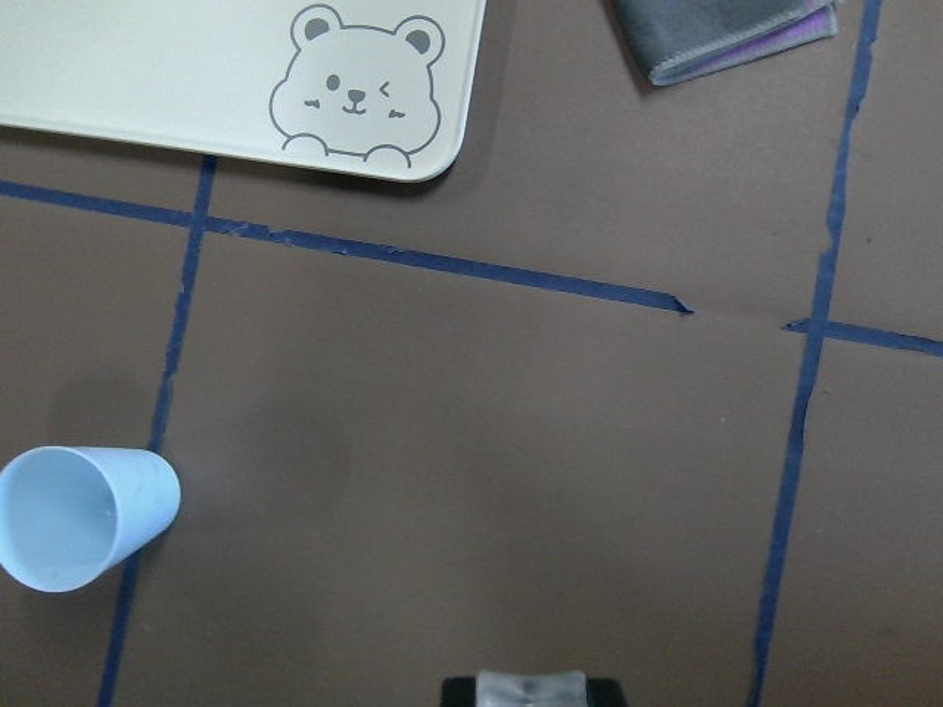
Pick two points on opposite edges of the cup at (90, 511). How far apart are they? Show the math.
Real size ≈ 7.2 cm
Endpoints: (90, 448), (90, 581)
Apparent size = 581 - 448 = 133 px
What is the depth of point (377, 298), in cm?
43.5
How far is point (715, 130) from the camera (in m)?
0.420
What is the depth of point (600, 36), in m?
0.429
